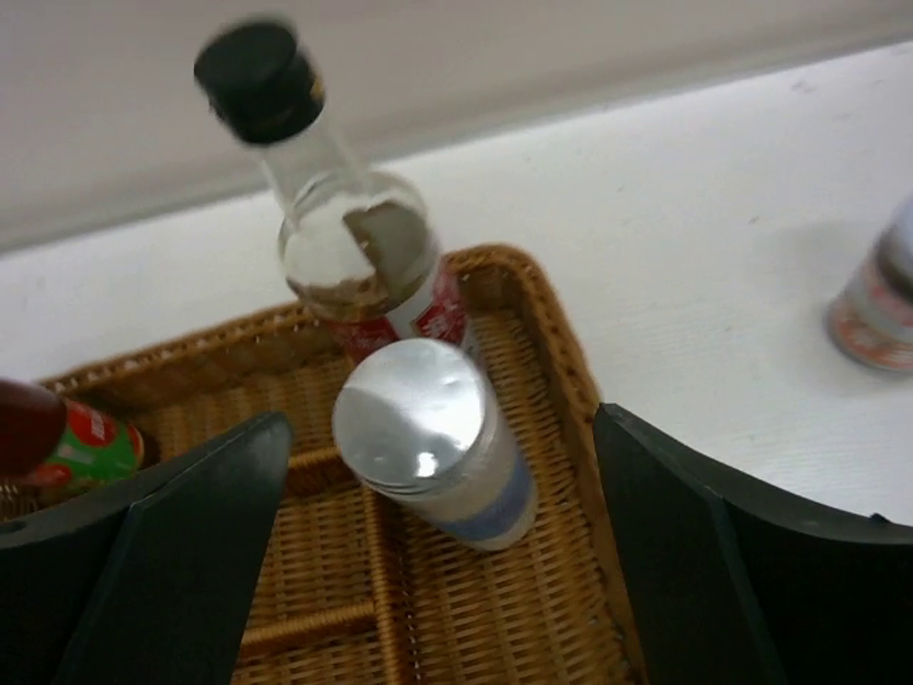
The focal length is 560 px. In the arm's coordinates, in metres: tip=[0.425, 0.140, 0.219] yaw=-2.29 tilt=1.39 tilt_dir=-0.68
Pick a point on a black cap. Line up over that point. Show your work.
Black cap: pixel (261, 84)
Going straight down, the gripper lands at: (506, 520)
Error right in the picture ≈ -0.036 m
Error up in the picture ≈ 0.078 m
Picture right, in the arm's axes = (cos(yaw), sin(yaw)) = (cos(-2.29), sin(-2.29)) = (-0.659, -0.752)
Picture up, in the arm's axes = (-sin(yaw), cos(yaw)) = (0.752, -0.659)
Move = error right × picture right + error up × picture up = -0.036 × (-0.659, -0.752) + 0.078 × (0.752, -0.659) = (0.082, -0.024) m
New position = tip + move = (0.425, 0.140) + (0.082, -0.024) = (0.507, 0.116) m
Length of the move = √(0.082² + (-0.024)²) = 0.085 m
Lined up to begin with (within 0.02 m)? 0.085 ≥ 0.02, so no
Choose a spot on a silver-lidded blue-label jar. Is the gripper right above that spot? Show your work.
Silver-lidded blue-label jar: pixel (422, 434)
Going straight down, the gripper lands at: (506, 520)
Error right in the picture ≈ -0.018 m
Error up in the picture ≈ 0.015 m
Picture right, in the arm's axes = (cos(yaw), sin(yaw)) = (cos(-2.29), sin(-2.29)) = (-0.659, -0.752)
Picture up, in the arm's axes = (-sin(yaw), cos(yaw)) = (0.752, -0.659)
Move = error right × picture right + error up × picture up = -0.018 × (-0.659, -0.752) + 0.015 × (0.752, -0.659) = (0.023, 0.004) m
New position = tip + move = (0.425, 0.140) + (0.023, 0.004) = (0.448, 0.144) m
Length of the move = √(0.023² + 0.004²) = 0.023 m
Lined up (within 0.02 m)? 0.023 ≥ 0.02, so no
